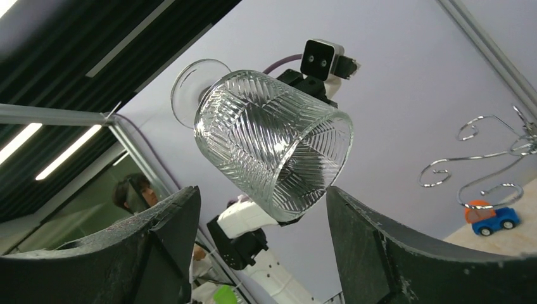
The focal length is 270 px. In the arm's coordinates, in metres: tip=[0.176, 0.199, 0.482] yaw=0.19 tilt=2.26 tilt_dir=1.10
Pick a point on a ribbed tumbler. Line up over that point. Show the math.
Ribbed tumbler: at (273, 135)
Going straight down, the gripper lands at: (261, 191)
Gap right in the image ≈ 0.022 m
Gap up in the image ≈ -0.010 m, after correcting for the viewing angle (in raw pixels, the point is above the landing spot)
Image right, in the arm's axes = (cos(yaw), sin(yaw)) = (cos(0.19), sin(0.19)) = (0.982, 0.189)
Image up, in the arm's axes = (-sin(yaw), cos(yaw)) = (-0.189, 0.982)
Move = gap right × image right + gap up × image up = 0.022 × (0.982, 0.189) + (-0.010) × (-0.189, 0.982) = (0.023, -0.006) m
Target = tip + move = (0.176, 0.199) + (0.023, -0.006) = (0.199, 0.193) m
Length of the move = √(0.023² + (-0.006)²) = 0.024 m
Lined up before the move (within 0.02 m)? 0.024 ≥ 0.02, so no
